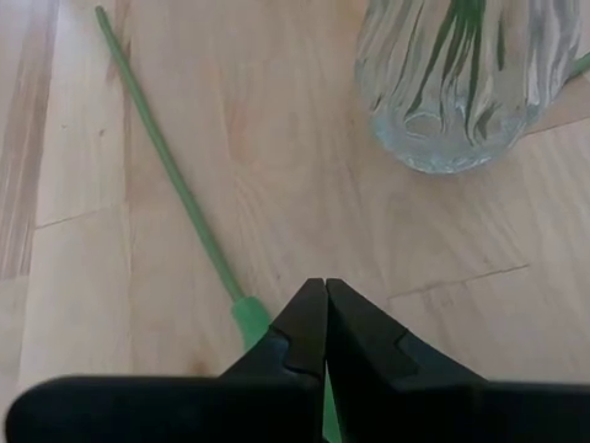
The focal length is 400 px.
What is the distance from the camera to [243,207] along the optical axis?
157mm

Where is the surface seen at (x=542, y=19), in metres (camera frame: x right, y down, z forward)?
(0.058, -0.048, 0.093)

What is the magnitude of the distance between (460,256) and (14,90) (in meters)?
0.241

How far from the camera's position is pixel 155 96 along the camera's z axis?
0.191 meters

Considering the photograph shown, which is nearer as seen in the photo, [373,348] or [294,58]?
[373,348]

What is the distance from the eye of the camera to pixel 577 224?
129mm

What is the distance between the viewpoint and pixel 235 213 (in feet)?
0.513

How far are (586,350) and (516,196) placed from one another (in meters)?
0.052

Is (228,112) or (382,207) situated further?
(228,112)

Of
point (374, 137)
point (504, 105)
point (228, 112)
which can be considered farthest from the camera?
point (228, 112)

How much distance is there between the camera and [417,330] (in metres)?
0.126

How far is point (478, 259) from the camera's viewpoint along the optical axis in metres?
0.131

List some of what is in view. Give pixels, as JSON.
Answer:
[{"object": "clear glass vase", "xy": [467, 75]}]

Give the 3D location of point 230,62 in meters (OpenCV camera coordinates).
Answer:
(-0.031, -0.077, 0.190)

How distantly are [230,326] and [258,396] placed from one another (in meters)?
0.109

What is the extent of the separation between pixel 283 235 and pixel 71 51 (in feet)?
0.565

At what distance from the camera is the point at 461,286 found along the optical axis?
0.423 ft

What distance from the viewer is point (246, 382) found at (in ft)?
0.113
